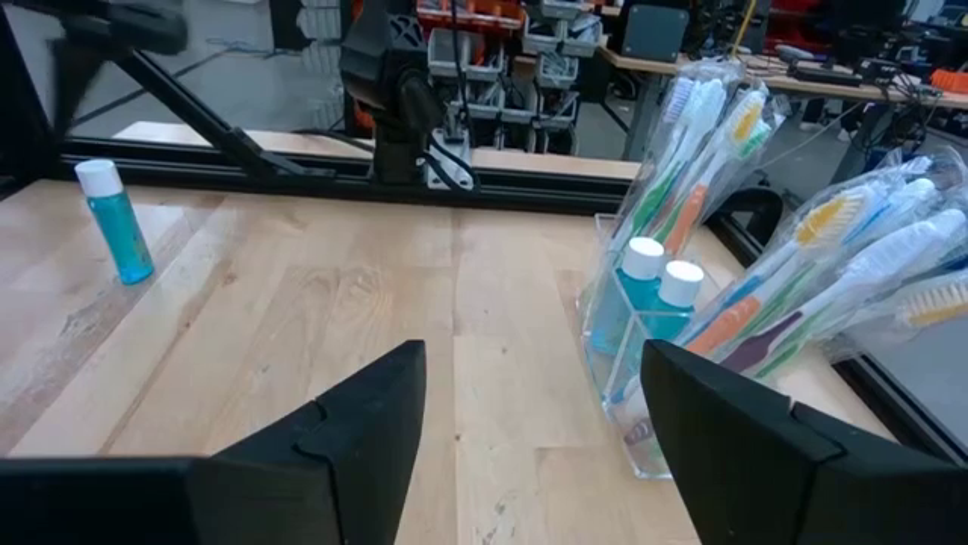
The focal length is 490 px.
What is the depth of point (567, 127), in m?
2.110
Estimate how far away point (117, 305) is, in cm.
35.3
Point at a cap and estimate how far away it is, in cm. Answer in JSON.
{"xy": [96, 171], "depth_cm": 33.1}
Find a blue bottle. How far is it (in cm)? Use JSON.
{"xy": [109, 203], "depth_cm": 34.2}
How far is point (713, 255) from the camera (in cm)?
51.8
